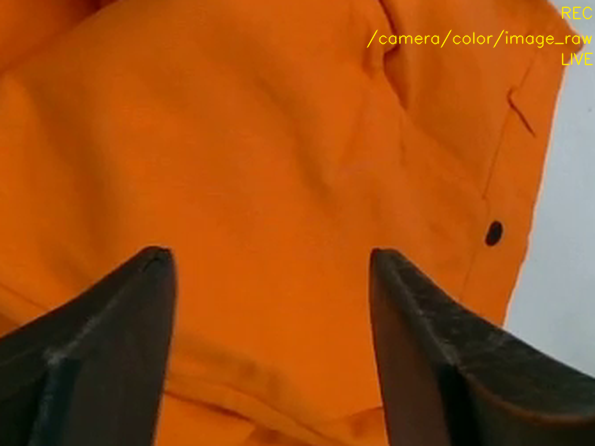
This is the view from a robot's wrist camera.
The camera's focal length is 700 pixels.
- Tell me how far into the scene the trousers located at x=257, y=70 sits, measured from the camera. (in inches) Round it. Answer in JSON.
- {"result_in": 13}
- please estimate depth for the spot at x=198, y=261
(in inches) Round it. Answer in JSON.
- {"result_in": 14}
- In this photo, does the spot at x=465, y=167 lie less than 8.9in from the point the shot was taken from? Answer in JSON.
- {"result": false}
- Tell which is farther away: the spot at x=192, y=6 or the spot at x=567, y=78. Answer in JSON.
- {"result": "spot at x=567, y=78"}
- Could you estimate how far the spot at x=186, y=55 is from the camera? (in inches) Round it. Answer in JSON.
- {"result_in": 12}
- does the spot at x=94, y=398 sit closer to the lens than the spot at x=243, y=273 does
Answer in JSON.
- {"result": true}
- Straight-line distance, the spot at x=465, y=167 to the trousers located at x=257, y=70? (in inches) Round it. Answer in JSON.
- {"result_in": 9}
